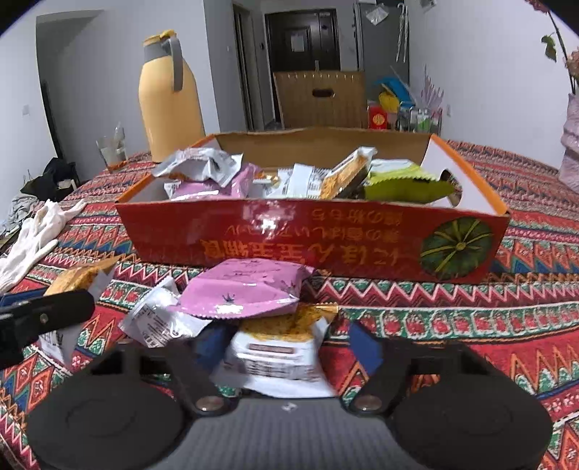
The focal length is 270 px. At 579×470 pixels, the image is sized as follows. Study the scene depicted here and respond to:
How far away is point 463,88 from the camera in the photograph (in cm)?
112.0

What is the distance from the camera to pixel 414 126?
1655 millimetres

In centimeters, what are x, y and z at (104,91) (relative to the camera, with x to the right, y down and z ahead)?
(-229.0, -207.6, 220.4)

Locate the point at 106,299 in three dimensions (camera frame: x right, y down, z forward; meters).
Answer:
(-0.174, 0.037, 0.209)

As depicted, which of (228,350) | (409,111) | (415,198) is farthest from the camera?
(409,111)

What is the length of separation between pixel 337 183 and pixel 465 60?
1661mm

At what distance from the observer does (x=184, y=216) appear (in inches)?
7.63

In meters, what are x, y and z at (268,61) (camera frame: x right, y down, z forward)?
(-0.386, -3.437, 3.706)

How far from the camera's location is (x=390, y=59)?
2116mm

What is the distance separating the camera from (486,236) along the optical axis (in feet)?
0.510

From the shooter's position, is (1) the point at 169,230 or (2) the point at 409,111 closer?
(1) the point at 169,230

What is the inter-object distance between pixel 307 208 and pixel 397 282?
95mm

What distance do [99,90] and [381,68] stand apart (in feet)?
10.974

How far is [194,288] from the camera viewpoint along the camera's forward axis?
144 mm

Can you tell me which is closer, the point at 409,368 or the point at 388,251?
the point at 409,368

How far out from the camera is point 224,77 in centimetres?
241.5

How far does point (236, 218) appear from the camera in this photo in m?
0.187

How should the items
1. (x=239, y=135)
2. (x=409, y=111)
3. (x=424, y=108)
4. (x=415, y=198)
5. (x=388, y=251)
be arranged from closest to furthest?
(x=415, y=198), (x=388, y=251), (x=239, y=135), (x=409, y=111), (x=424, y=108)

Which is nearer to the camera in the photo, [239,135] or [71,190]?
[239,135]

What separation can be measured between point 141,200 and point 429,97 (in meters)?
2.367

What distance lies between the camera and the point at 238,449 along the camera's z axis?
0.137 feet

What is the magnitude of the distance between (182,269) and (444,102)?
2.056 meters

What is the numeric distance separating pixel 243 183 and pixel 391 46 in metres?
3.035
